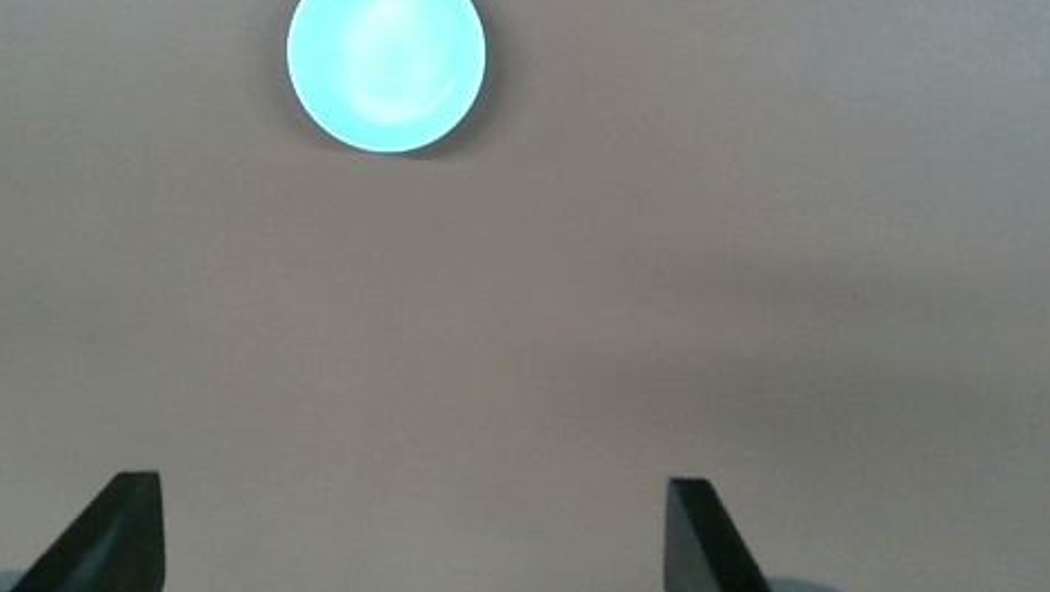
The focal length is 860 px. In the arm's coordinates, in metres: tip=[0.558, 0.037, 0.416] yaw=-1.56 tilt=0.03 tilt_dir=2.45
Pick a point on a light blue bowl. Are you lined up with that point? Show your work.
Light blue bowl: at (388, 34)
Spot straight below the gripper: (469, 186)
Gap right in the picture ≈ -0.051 m
Gap up in the picture ≈ 0.102 m
Picture right, in the arm's axes = (cos(yaw), sin(yaw)) = (cos(-1.56), sin(-1.56)) = (0.011, -1.000)
Picture up, in the arm's axes = (-sin(yaw), cos(yaw)) = (1.000, 0.011)
Move = gap right * picture right + gap up * picture up = -0.051 * (0.011, -1.000) + 0.102 * (1.000, 0.011) = (0.101, 0.052) m
New position = tip + move = (0.558, 0.037) + (0.101, 0.052) = (0.659, 0.089) m
Length of the move = sqrt(0.101^2 + 0.052^2) = 0.114 m
Lined up (within 0.02 m)? 0.114 >= 0.02, so no
